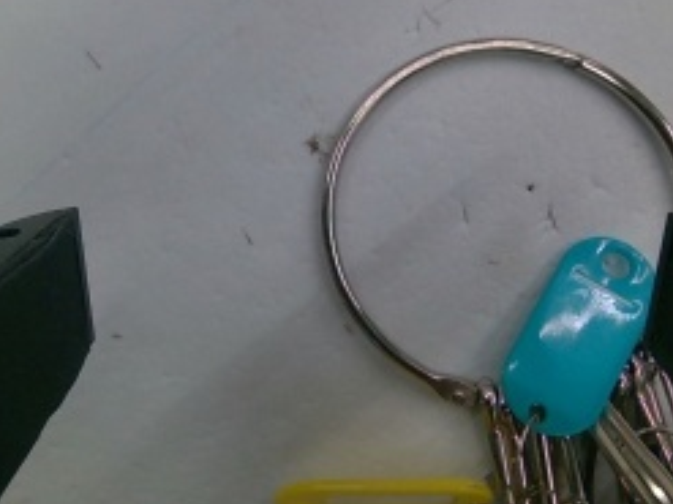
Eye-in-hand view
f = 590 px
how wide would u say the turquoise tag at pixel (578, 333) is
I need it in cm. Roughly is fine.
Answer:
2 cm
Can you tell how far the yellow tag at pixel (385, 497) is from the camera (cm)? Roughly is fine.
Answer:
13 cm
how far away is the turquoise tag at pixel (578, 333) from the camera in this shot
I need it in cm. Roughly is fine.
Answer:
13 cm
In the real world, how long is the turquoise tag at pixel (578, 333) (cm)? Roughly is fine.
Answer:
5 cm
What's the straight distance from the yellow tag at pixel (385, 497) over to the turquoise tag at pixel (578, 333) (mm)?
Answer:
57 mm
